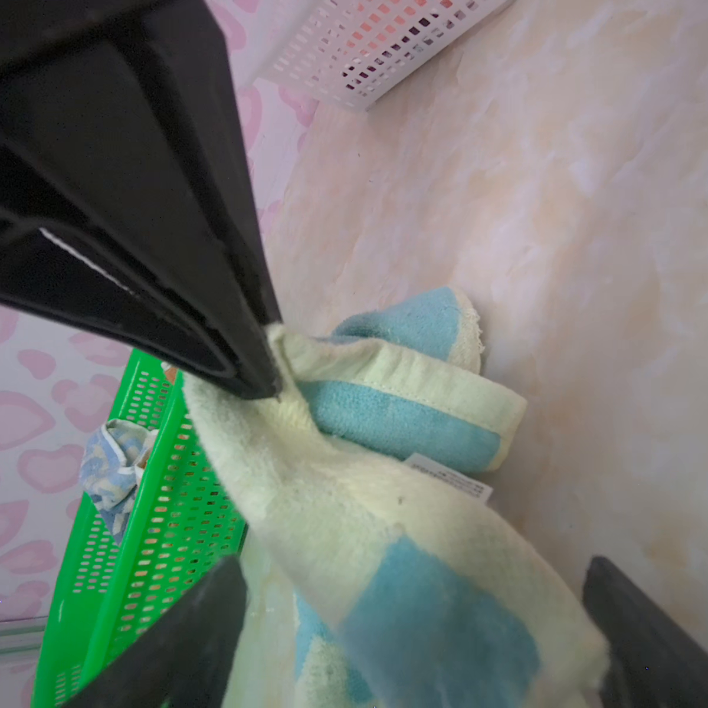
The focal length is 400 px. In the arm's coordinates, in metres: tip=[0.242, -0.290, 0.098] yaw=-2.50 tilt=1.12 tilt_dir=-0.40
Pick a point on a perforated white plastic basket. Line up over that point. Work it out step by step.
Perforated white plastic basket: pixel (355, 45)
Spot straight below the gripper: (576, 565)
Error right in the picture ≈ -0.082 m
Error up in the picture ≈ 0.330 m
Picture right, in the arm's axes = (cos(yaw), sin(yaw)) = (cos(-2.50), sin(-2.50)) = (-0.801, -0.598)
Picture up, in the arm's axes = (-sin(yaw), cos(yaw)) = (0.598, -0.801)
Move = error right · picture right + error up · picture up = -0.082 · (-0.801, -0.598) + 0.330 · (0.598, -0.801) = (0.263, -0.215) m
New position = tip + move = (0.242, -0.290) + (0.263, -0.215) = (0.505, -0.505) m
Length of the move = √(0.263² + (-0.215)²) = 0.340 m
Lined up before the move (within 0.02 m)? 0.340 ≥ 0.02, so no
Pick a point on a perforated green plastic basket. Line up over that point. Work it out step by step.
Perforated green plastic basket: pixel (115, 588)
Spot straight below the gripper: (576, 565)
Error right in the picture ≈ -0.274 m
Error up in the picture ≈ -0.016 m
Picture right, in the arm's axes = (cos(yaw), sin(yaw)) = (cos(-2.50), sin(-2.50)) = (-0.801, -0.598)
Picture up, in the arm's axes = (-sin(yaw), cos(yaw)) = (0.598, -0.801)
Move = error right · picture right + error up · picture up = -0.274 · (-0.801, -0.598) + (-0.016) · (0.598, -0.801) = (0.210, 0.177) m
New position = tip + move = (0.242, -0.290) + (0.210, 0.177) = (0.452, -0.113) m
Length of the move = √(0.210² + 0.177²) = 0.275 m
Lined up before the move (within 0.02 m)? 0.275 ≥ 0.02, so no
